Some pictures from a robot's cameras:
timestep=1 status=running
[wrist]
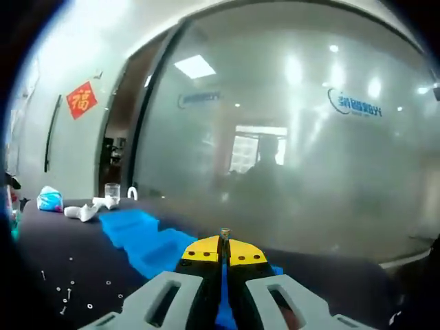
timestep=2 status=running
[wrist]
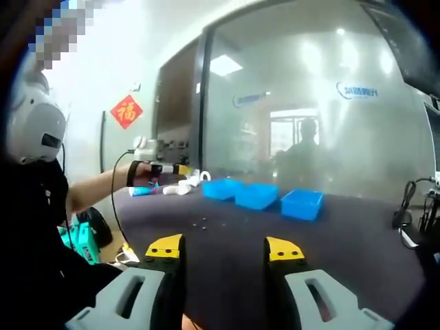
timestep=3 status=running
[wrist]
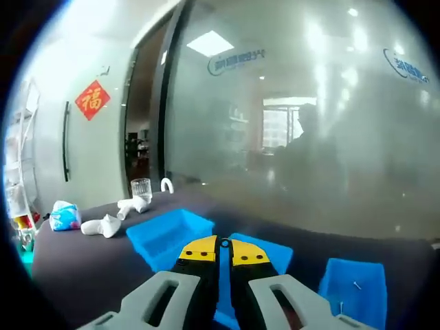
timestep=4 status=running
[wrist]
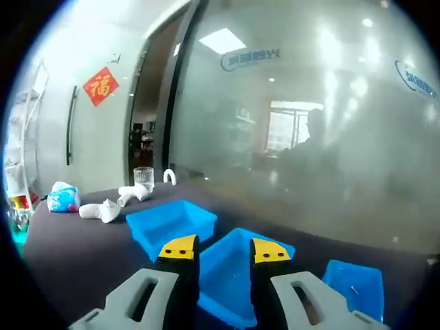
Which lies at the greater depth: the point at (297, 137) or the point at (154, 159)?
The point at (154, 159).

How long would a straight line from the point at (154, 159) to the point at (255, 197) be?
56.5 centimeters.

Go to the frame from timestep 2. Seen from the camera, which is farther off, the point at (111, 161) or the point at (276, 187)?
The point at (111, 161).

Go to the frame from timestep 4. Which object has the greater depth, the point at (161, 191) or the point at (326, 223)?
The point at (161, 191).

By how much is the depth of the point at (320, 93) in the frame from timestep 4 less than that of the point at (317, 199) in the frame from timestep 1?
9.1 centimeters.

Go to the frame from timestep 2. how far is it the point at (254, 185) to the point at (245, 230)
32.1 centimeters.

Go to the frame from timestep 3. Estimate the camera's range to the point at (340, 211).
29.4 centimeters.

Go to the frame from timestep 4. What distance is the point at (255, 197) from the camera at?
45.0 centimeters.

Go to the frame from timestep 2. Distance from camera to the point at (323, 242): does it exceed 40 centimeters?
No.

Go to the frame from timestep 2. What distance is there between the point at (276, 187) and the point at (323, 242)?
34.5 centimeters.

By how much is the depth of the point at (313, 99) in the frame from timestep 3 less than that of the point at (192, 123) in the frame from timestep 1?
27.8 centimeters.

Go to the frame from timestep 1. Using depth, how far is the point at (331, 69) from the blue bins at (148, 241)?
81.0 centimeters.

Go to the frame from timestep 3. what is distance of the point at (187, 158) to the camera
60.4 centimeters.

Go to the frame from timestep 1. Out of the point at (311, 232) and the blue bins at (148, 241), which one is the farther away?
The point at (311, 232).

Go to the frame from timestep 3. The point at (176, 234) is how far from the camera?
31.7 centimeters.

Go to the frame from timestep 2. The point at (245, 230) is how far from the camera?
32.8 centimeters.

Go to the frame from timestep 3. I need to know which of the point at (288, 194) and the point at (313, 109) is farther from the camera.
The point at (288, 194).

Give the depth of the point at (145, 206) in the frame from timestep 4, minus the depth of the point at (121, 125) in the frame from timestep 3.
-78.9 centimeters.

